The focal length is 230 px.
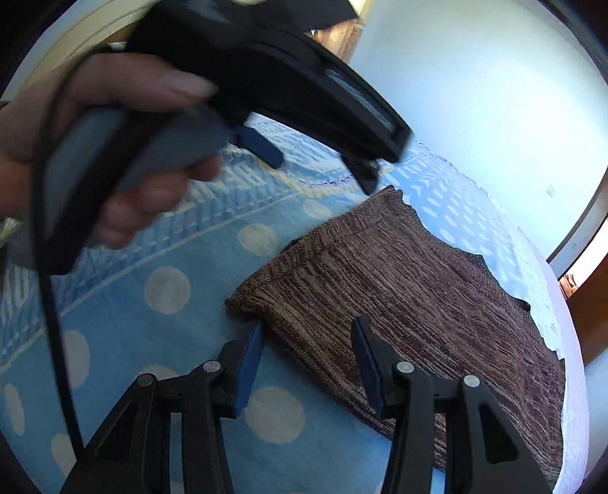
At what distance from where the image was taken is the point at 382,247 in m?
0.198

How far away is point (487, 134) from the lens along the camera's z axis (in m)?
1.218

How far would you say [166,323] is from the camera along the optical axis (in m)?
0.101

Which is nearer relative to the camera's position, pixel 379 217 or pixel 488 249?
pixel 379 217

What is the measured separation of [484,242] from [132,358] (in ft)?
1.632

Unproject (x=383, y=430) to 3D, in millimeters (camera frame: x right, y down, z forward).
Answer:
(41, 89, 95)

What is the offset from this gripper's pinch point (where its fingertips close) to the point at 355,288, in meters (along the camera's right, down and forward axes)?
(0.032, -0.019, 0.028)

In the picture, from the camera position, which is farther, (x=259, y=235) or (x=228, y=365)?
(x=259, y=235)

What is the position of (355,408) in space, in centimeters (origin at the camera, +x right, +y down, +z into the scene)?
(2.5, 7.5, 10.1)

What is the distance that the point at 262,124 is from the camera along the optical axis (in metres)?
0.349

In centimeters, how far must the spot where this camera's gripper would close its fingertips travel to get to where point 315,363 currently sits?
2.4

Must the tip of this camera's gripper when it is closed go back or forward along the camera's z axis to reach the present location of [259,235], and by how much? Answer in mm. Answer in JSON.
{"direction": "forward", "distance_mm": 36}

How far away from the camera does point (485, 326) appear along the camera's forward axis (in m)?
0.169

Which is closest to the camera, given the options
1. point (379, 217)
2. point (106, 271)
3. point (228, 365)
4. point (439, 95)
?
point (228, 365)

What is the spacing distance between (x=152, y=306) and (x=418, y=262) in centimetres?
21.4

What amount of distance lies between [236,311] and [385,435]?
10.8 centimetres

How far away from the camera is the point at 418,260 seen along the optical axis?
204 millimetres

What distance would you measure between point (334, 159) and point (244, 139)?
17.4 cm

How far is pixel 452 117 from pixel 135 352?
2.154 meters

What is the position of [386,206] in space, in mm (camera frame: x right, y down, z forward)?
(90, -63, 247)

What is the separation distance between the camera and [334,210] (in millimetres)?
224

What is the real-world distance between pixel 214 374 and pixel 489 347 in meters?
0.218

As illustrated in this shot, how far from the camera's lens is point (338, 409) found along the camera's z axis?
0.335 feet

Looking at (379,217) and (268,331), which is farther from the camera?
(379,217)

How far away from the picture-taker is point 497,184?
4.414ft

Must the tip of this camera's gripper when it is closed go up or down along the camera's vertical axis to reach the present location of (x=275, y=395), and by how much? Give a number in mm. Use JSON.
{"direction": "down", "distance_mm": 28}

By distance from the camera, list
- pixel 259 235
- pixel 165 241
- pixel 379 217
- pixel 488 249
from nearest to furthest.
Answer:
pixel 165 241
pixel 259 235
pixel 379 217
pixel 488 249
